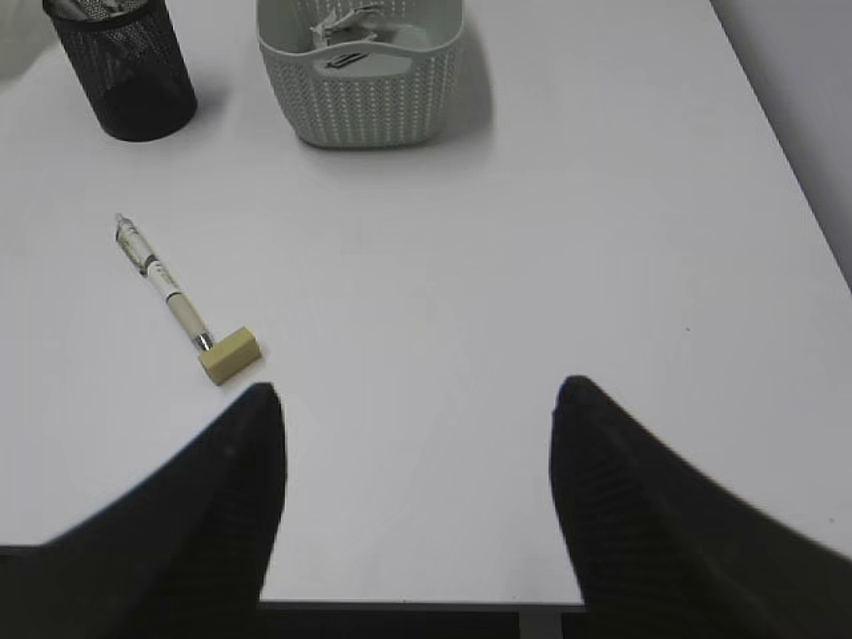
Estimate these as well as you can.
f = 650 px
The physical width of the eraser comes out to 2.1 centimetres.
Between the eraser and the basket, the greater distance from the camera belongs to the basket.
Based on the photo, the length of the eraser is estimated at 3.1 centimetres.
